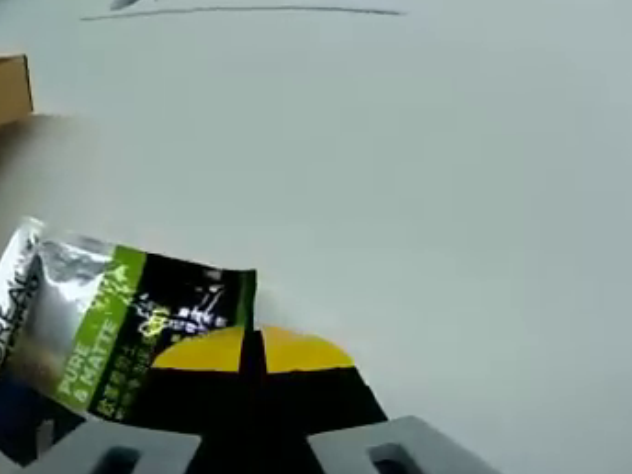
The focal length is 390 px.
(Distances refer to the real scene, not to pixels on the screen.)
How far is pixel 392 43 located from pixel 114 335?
22.3cm

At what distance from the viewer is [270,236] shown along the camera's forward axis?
0.530 feet

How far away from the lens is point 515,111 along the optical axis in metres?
0.187

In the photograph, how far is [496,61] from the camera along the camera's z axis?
8.14 inches

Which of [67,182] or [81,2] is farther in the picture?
[81,2]

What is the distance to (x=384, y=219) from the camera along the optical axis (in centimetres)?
16.3

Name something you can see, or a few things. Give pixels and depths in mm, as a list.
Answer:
- white round table (491, 131): 182 mm

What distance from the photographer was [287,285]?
15.1 centimetres

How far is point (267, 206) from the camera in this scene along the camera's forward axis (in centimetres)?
16.8

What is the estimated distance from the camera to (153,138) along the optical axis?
0.191m

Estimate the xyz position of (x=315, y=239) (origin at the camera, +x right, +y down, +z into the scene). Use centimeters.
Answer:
(0.0, 0.1, 16.0)

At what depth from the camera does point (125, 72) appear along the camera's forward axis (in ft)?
0.731

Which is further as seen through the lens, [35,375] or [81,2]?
[81,2]

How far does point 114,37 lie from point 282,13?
0.138m

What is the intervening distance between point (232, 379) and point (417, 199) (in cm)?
11.4

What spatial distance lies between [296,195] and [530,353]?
0.121 meters

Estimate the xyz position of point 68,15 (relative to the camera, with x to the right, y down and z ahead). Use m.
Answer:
(-0.246, -0.215, 0.282)

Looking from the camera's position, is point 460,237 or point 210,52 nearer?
point 460,237
